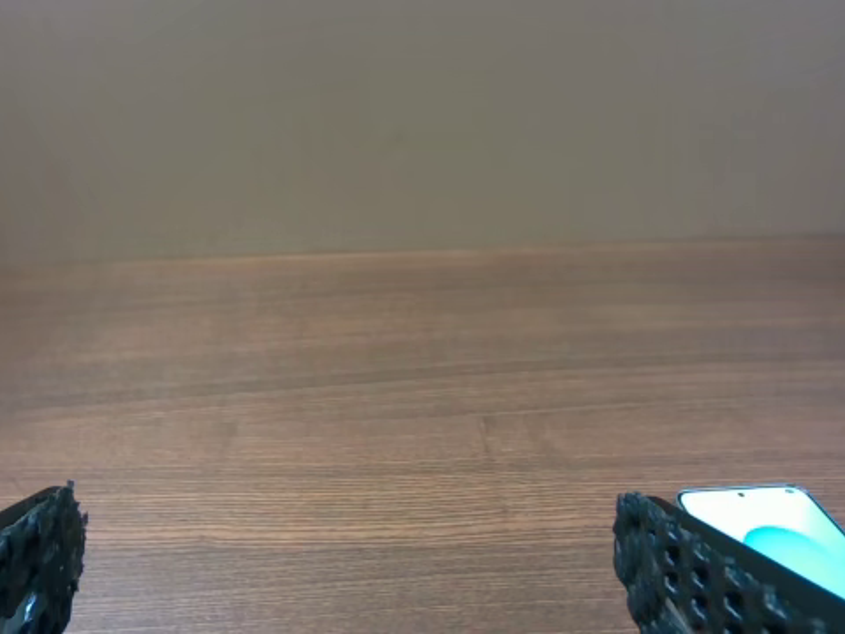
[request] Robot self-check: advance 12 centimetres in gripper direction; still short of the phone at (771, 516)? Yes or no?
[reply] yes
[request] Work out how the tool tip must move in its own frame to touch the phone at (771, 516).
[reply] You'd move 212 millimetres to the right, 147 millimetres down and 146 millimetres forward.
